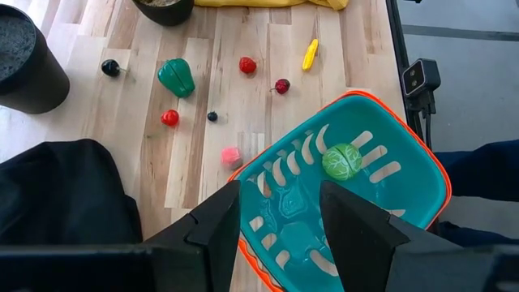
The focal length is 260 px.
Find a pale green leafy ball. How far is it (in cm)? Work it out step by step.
Location: (341, 157)
Endpoints: (325, 170), (360, 153)
Apparent size = √((360 − 325)² + (170 − 153)²) = 39 px
Real size ≈ 5.2 cm
Depth = focal length × real size / apparent size = 260 × 5.2 / 39 = 34.7 cm
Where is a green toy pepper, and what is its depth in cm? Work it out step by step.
Location: (175, 78)
Endpoints: (168, 88), (188, 67)
Apparent size = √((188 − 168)² + (88 − 67)²) = 29 px
Real size ≈ 4.2 cm
Depth = focal length × real size / apparent size = 260 × 4.2 / 29 = 37.7 cm
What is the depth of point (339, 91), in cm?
42.8
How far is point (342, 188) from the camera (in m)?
0.10
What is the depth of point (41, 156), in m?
0.33
